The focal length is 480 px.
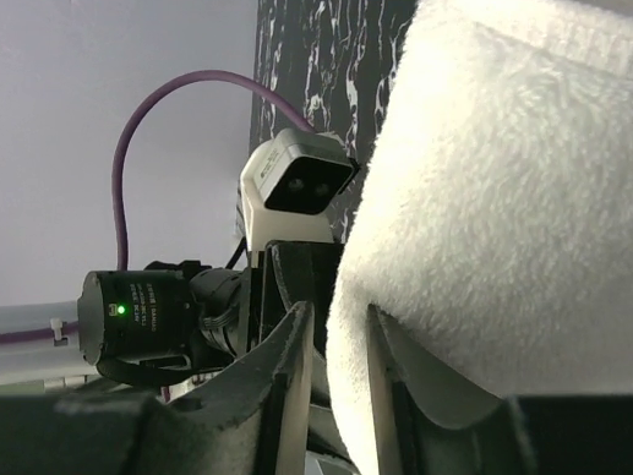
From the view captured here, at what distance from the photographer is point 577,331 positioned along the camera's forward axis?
0.127 meters

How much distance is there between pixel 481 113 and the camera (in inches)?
4.59

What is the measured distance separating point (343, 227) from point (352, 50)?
0.135 metres

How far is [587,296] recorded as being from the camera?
12.3 centimetres

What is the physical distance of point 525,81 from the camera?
11.2cm

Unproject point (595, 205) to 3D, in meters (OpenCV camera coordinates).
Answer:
(0.070, -0.008, 0.116)

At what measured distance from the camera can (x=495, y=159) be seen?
0.117 meters

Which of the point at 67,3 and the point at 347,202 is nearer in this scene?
the point at 347,202

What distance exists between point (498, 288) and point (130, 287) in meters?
0.234

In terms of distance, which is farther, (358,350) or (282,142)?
(282,142)

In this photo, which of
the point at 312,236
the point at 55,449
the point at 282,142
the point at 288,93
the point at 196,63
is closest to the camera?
the point at 55,449

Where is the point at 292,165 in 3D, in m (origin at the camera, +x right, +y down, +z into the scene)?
(-0.012, -0.036, 0.244)

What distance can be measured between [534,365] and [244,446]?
101 millimetres

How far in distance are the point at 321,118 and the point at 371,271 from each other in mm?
310

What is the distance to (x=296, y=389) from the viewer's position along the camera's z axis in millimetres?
114

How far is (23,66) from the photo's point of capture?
0.607 metres

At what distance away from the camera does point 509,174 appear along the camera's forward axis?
11.7cm
